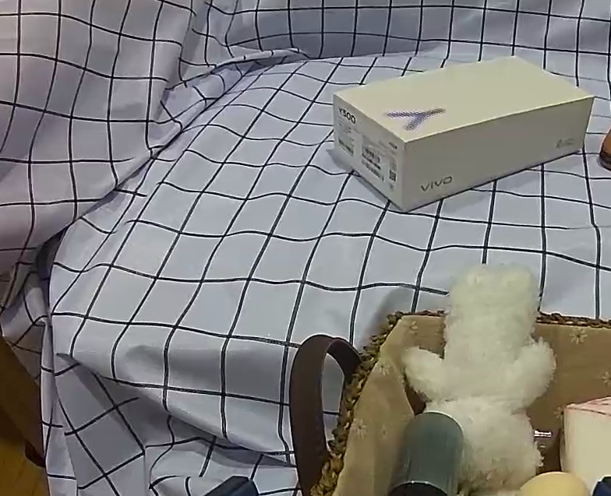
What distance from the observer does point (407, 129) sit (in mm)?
354

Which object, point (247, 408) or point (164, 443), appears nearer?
point (247, 408)

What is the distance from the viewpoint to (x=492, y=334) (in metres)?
0.265

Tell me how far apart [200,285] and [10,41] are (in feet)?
0.791

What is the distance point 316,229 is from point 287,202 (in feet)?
0.116

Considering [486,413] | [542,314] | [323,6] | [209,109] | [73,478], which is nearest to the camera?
[486,413]

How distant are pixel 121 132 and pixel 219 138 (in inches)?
3.29

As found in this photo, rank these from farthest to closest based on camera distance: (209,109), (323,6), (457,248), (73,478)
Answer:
(323,6), (209,109), (73,478), (457,248)

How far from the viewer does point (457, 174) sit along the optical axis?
37.9 centimetres

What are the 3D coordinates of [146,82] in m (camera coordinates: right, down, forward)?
(-0.141, -0.144, 0.478)

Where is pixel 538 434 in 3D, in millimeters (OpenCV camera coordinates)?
(120, 96, 272)

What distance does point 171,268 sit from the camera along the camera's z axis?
373mm

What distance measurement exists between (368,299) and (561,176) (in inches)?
7.57

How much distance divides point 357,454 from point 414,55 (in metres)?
0.484

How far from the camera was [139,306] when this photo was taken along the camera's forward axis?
352 mm

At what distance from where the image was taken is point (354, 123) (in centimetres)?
39.2

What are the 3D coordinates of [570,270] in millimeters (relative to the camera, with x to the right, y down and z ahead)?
(150, 10, 308)

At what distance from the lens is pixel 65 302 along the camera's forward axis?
1.196ft

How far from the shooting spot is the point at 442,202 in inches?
15.05

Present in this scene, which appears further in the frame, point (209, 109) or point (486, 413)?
point (209, 109)

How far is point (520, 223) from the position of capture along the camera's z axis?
354mm

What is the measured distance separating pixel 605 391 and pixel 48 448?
39.3 cm

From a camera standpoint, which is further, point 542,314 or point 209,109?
point 209,109
